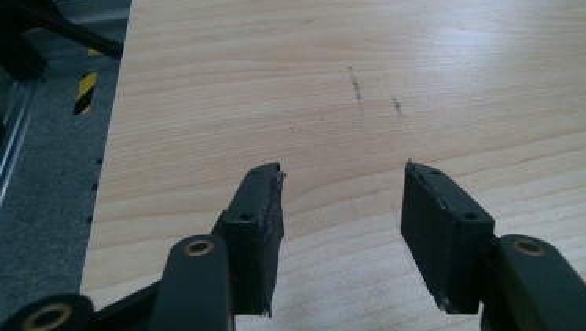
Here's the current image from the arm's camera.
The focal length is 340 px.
the metal rail seen at column 5, row 163 camera range (centimetres): 100.7
farthest of the surface at column 106, row 80 and the surface at column 95, row 259: surface at column 106, row 80
the surface at column 329, row 292 depth (centimetres): 14.3
distance camera to the surface at column 168, row 223 (centimetres): 16.7
